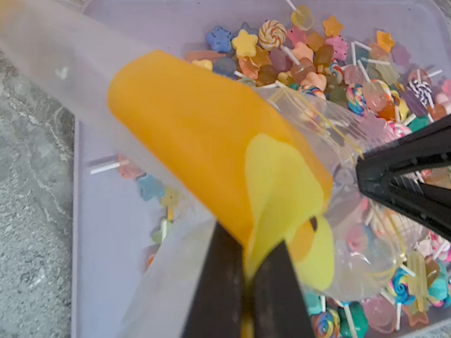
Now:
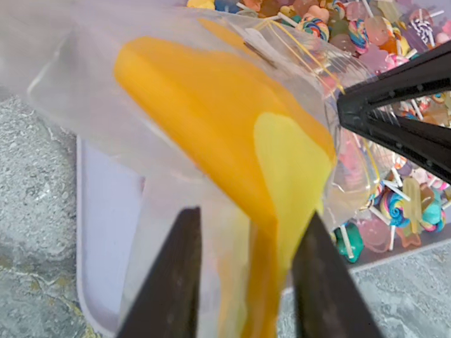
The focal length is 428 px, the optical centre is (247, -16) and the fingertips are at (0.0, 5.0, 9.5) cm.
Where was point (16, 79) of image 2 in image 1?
[14, 158]
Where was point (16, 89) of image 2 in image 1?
[14, 168]
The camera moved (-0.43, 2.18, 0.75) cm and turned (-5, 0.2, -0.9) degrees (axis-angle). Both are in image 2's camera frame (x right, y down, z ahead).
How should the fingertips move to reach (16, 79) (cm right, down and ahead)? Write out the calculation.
Same point in image 1: (14, 158)
Lens distortion: small, but non-square pixels can throw off triangulation
Depth ≈ 28.4 cm
Right of the camera ≈ -15.3 cm
Down from the camera ≈ 5.9 cm
From the fingertips = (right, down, depth) - fingertips = (-15.3, 5.9, 28.4) - (0.0, 5.0, 9.5) = (-15.3, 0.9, 18.9) cm
Between the fingers? no
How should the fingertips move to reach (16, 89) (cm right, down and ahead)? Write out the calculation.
Same point in image 1: (14, 168)
Lens distortion: small, but non-square pixels can throw off triangulation
Depth ≈ 28.1 cm
Right of the camera ≈ -15.2 cm
Down from the camera ≈ 6.5 cm
From the fingertips = (right, down, depth) - fingertips = (-15.2, 6.5, 28.1) - (0.0, 5.0, 9.5) = (-15.2, 1.5, 18.6) cm
Between the fingers? no
